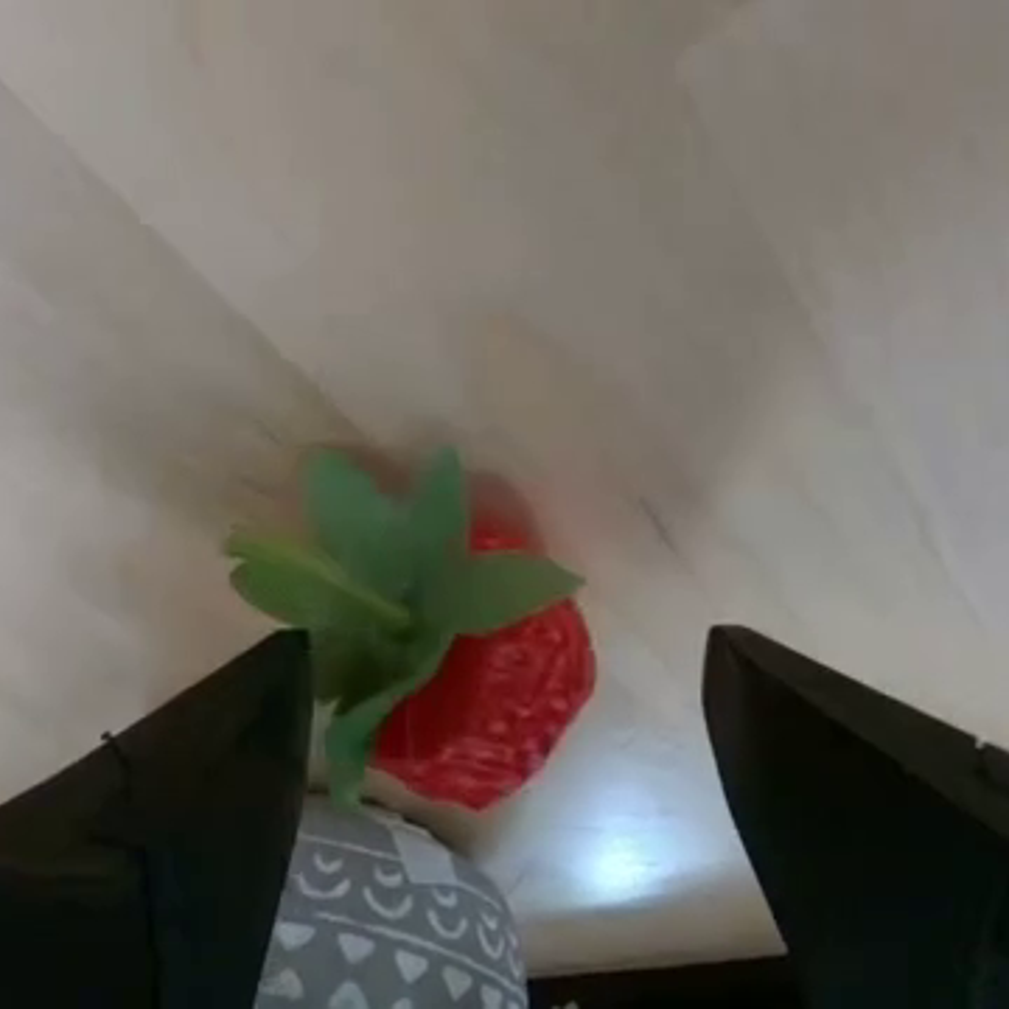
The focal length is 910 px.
I need the length of the red strawberry-like fruit seen at <466, 738>. Tell me briefly. Answer: Somewhere around 3.2 centimetres.
How far is the green spiky plant seen at <388, 587> from where the picture was taken? Tell me briefly. Answer: About 11.4 centimetres.
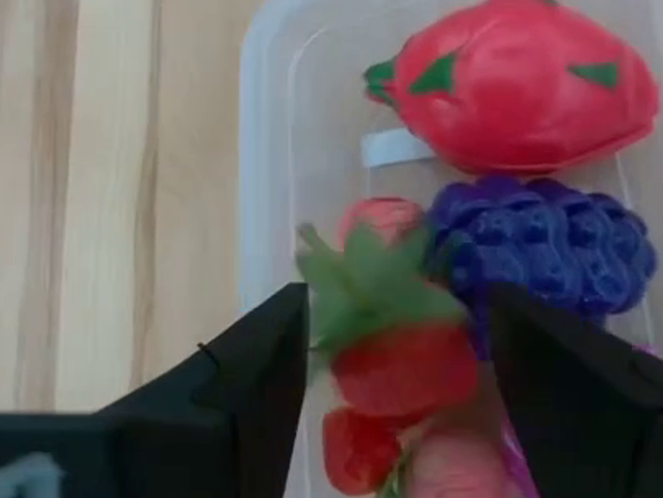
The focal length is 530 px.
I need the length of the red strawberry seen at <406, 371>. Tell me briefly. Answer: Somewhere around 3.4 centimetres.
How far is the red strawberry-like fruit seen at <513, 84> from where the picture was taken? Tell me briefly. Answer: About 12.9 centimetres.
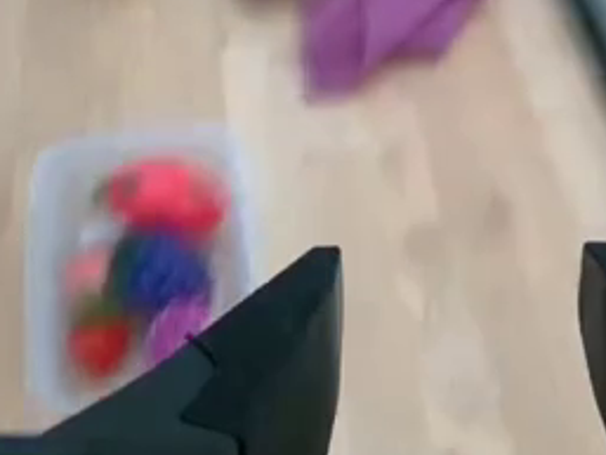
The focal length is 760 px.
How far is the red fruit seen at <102, 338> from where the picture was taken? Tell me briefly. Answer: About 41.2 centimetres.
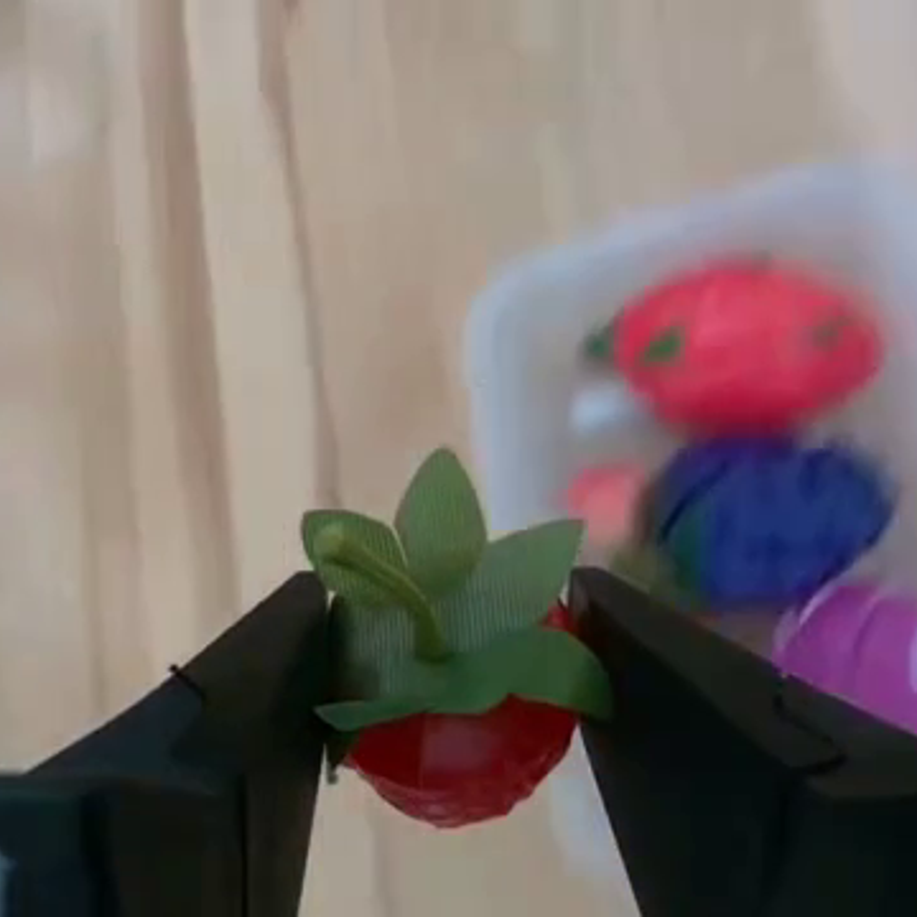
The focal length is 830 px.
How far is the strawberry seen at <475, 678> from where the picture was taken? Tell me briefly. Answer: About 8.6 centimetres.
